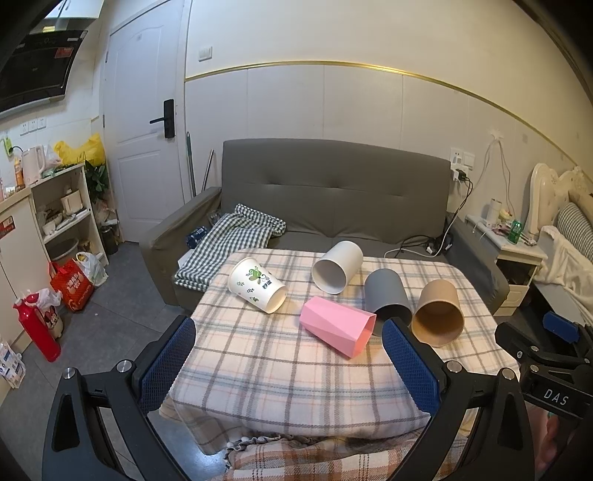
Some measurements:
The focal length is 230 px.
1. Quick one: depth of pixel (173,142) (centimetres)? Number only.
115.8
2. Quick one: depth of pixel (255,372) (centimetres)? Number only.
26.7
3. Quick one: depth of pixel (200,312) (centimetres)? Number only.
35.7
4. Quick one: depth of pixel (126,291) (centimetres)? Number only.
112.7
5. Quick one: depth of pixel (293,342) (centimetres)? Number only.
31.4
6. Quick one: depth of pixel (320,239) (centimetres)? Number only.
104.3
